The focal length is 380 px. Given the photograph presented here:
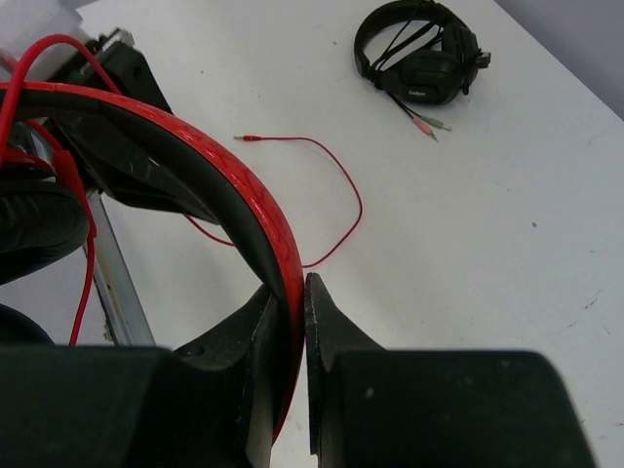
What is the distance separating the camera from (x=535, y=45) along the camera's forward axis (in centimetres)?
59.7

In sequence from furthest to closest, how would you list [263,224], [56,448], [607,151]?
1. [607,151]
2. [263,224]
3. [56,448]

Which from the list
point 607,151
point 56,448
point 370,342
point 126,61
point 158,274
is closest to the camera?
point 56,448

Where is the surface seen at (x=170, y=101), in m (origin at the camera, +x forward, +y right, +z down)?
(0.578, -0.216, -0.210)

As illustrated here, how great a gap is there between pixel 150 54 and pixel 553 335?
704mm

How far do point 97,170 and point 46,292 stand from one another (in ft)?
1.040

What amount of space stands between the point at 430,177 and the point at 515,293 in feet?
0.593

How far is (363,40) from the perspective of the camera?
0.581 m

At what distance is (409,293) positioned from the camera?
0.457 meters

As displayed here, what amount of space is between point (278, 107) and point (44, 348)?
1.875 ft

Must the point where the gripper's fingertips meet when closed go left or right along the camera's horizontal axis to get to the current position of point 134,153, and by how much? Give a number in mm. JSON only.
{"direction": "left", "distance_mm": 102}

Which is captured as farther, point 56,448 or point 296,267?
point 296,267

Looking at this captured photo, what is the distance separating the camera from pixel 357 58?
563 millimetres

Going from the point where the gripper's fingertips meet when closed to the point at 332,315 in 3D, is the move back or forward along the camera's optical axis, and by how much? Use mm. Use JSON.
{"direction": "back", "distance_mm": 45}

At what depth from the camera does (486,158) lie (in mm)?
524

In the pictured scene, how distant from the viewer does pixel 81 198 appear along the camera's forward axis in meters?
0.157

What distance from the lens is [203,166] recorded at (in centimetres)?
11.4

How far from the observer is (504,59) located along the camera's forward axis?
0.588 m

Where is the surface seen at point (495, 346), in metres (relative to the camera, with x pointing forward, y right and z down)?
(0.432, 0.209, 0.122)

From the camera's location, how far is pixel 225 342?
0.084m

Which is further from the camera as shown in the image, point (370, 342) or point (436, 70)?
point (436, 70)

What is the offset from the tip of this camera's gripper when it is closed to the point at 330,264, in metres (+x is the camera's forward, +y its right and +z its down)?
(0.324, 0.028, 0.014)

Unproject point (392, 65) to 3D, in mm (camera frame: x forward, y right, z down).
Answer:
(556, 117, -255)

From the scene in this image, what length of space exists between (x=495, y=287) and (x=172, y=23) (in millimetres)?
649

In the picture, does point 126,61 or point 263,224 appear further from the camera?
point 126,61

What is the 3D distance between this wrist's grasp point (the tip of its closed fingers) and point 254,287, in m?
0.325

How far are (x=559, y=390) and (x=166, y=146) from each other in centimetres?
11.4
